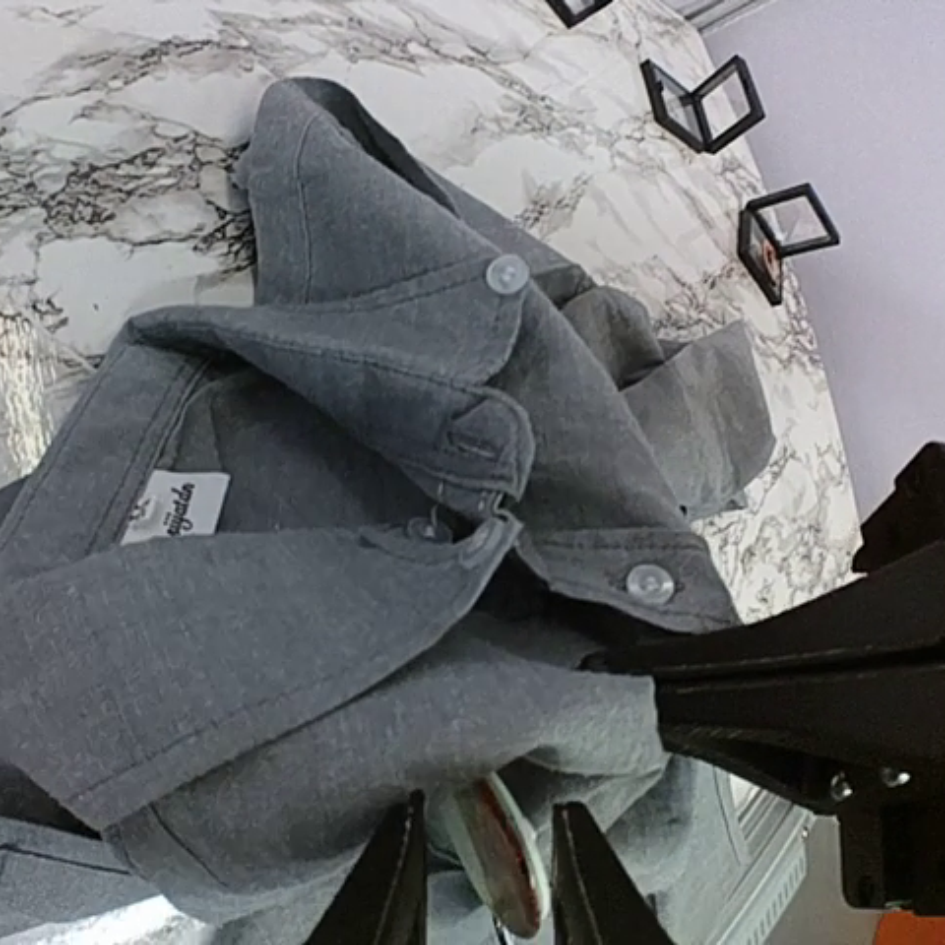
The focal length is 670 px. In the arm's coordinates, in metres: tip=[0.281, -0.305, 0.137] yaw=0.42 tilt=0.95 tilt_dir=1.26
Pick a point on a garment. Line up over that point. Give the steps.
Garment: at (459, 438)
Spot straight below the gripper: (459, 821)
Offset right in the picture ≈ 0.026 m
Offset up in the picture ≈ 0.076 m
Picture right, in the arm's axes = (cos(yaw), sin(yaw)) = (cos(0.42), sin(0.42)) = (0.913, 0.408)
Picture up, in the arm's axes = (-sin(yaw), cos(yaw)) = (-0.408, 0.913)
Move = offset right × picture right + offset up × picture up = 0.026 × (0.913, 0.408) + 0.076 × (-0.408, 0.913) = (-0.007, 0.080) m
New position = tip + move = (0.281, -0.305) + (-0.007, 0.080) = (0.274, -0.225) m
Distance to move = √((-0.007)² + 0.080²) = 0.080 m
Already lined up (within 0.02 m)? 0.080 ≥ 0.02, so no
